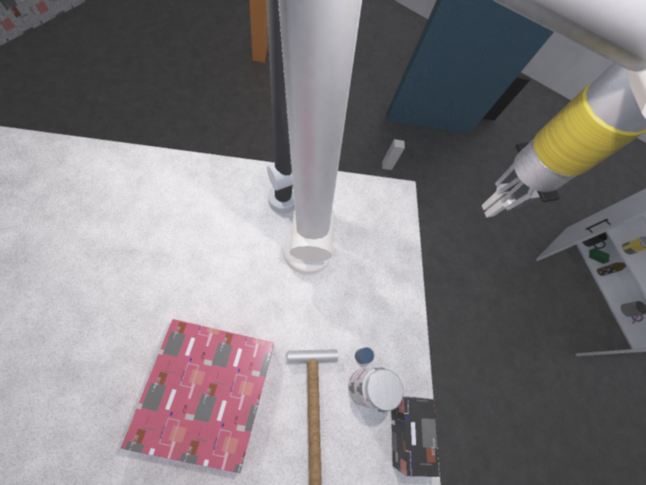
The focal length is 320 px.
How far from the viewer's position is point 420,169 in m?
2.13

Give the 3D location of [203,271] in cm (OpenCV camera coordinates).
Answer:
(-28.2, 6.7, 74.5)

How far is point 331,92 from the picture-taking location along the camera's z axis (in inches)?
12.52

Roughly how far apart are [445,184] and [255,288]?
1.75 meters

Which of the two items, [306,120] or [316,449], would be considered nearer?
[306,120]

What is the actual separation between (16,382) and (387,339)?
0.75m

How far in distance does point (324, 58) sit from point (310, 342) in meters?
0.59

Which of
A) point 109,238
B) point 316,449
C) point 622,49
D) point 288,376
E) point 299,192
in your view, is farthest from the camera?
point 109,238

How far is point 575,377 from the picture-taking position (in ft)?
5.70

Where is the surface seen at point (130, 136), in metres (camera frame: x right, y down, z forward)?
(-1.144, -0.631, 1.884)

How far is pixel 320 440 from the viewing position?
2.076ft

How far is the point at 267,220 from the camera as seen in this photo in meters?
0.82

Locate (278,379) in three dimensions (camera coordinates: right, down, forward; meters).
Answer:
(-0.095, 0.294, 0.682)

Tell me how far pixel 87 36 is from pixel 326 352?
2.68 metres

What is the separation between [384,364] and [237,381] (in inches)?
12.86

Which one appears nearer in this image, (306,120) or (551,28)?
(551,28)

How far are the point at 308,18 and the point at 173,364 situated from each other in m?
0.62

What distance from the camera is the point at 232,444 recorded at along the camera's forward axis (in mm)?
580

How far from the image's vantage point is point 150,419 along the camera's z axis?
57.5 centimetres

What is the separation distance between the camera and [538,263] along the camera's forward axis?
1.98 meters

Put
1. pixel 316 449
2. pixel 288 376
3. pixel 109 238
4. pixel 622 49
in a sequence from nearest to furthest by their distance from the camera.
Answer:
pixel 622 49
pixel 316 449
pixel 288 376
pixel 109 238

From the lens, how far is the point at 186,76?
2.13m
